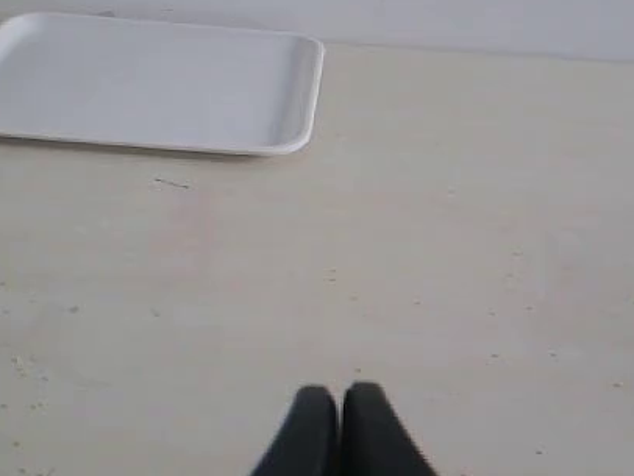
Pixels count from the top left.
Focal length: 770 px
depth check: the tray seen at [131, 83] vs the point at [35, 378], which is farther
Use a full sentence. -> Of the tray seen at [131, 83] and the point at [35, 378], the one sitting further away is the tray seen at [131, 83].
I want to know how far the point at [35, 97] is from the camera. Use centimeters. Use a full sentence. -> Along the camera's viewing axis, the point at [35, 97] is 55.0 cm out.
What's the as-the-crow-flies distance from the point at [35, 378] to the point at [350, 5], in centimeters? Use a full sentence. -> The Euclidean distance from the point at [35, 378] to the point at [350, 5] measures 41.7 cm.
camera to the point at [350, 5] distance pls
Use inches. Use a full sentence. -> The range from the camera to the point at [350, 5] is 25.2 in.
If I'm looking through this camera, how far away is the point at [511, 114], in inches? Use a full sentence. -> Measured from the camera, the point at [511, 114] is 22.4 in away.
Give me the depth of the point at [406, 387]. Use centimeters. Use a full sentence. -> The point at [406, 387] has a depth from the camera of 35.1 cm.
